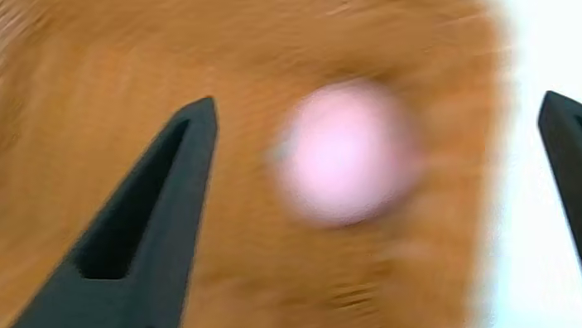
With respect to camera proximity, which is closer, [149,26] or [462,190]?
[462,190]

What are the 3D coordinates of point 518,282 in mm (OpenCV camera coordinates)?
(126, 65, 291)

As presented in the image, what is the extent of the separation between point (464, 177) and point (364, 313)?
0.352 ft

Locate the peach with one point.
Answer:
(347,152)

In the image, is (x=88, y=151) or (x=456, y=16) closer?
(x=456, y=16)

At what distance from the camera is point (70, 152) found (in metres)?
0.335

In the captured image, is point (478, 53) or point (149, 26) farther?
point (149, 26)

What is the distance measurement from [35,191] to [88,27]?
0.343ft

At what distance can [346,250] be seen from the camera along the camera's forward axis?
0.997ft

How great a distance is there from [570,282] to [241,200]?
0.189 metres

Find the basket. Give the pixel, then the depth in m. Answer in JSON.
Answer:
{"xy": [45, 122], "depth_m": 0.338}

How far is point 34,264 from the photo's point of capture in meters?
0.311

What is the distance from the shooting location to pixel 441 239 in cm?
24.3

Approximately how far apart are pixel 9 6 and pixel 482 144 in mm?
277

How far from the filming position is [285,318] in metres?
0.301

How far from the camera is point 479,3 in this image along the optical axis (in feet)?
0.740

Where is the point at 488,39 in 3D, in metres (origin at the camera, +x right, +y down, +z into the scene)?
(0.086, -0.054, 0.226)

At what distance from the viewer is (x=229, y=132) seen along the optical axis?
12.62 inches

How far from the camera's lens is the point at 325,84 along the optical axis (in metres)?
0.311
